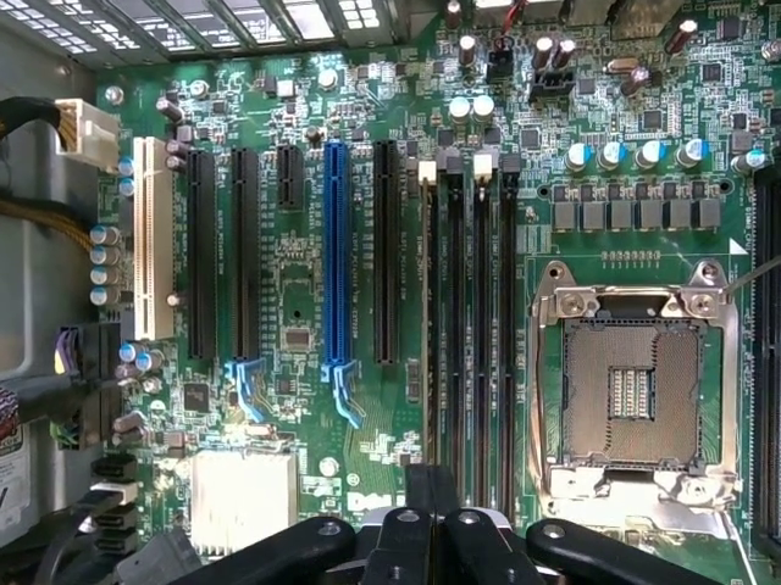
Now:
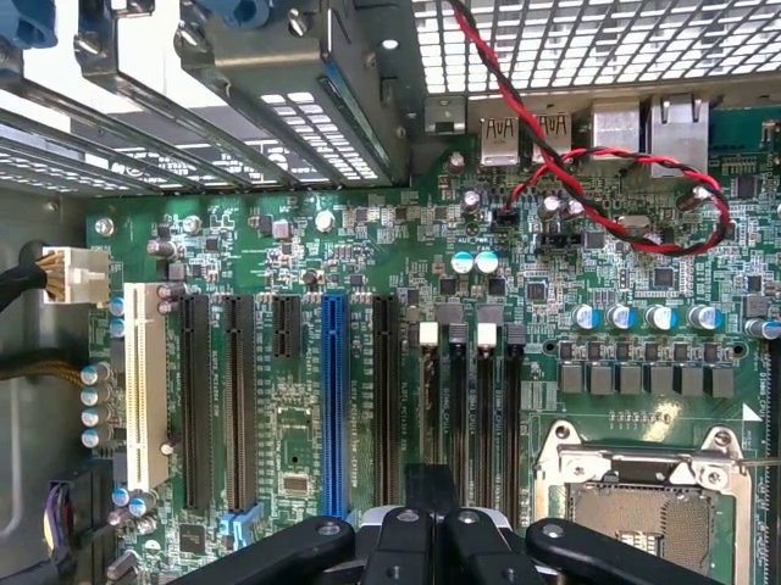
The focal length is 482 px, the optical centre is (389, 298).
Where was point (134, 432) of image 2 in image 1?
[142, 282]
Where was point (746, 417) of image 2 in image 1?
[732, 251]
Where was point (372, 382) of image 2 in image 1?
[373, 230]
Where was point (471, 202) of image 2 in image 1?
[467, 47]
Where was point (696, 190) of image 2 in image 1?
[683, 26]
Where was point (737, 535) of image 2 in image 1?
[725, 366]
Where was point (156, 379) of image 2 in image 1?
[163, 233]
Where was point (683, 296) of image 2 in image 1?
[672, 137]
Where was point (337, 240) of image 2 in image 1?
[339, 98]
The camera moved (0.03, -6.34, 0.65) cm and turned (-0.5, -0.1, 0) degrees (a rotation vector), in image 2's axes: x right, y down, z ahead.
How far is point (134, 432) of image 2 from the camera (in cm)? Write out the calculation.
Match in image 1: (142, 282)
Lens distortion: small
Without the rotation = (142, 282) rotated by (0.5, 0.1, 0) degrees = (143, 278)
Parallax in y = 278 - 432 = -154 px
Pixels from centre = 278 - 298 = -20 px
Depth = (focal length * move down - pixels from centre * move ahead) / parallax = (482 * (-6.34) - (-20) * 0.65) / (-154) = (-3055.88 - (-13)) / (-154) = -3042.88 / (-154) = 19.8 cm
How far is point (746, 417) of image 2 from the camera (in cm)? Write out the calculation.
Match in image 1: (732, 251)
Lens distortion: small
Without the rotation = (732, 251) rotated by (0.5, 0.1, 0) degrees = (734, 247)
Parallax in y = 247 - 417 = -170 px
Pixels from centre = 247 - 298 = -51 px
Depth = (focal length * move down - pixels from centre * move ahead) / parallax = (482 * (-6.34) - (-51) * 0.65) / (-170) = (-3055.88 - (-33.15)) / (-170) = -3022.73 / (-170) = 17.8 cm
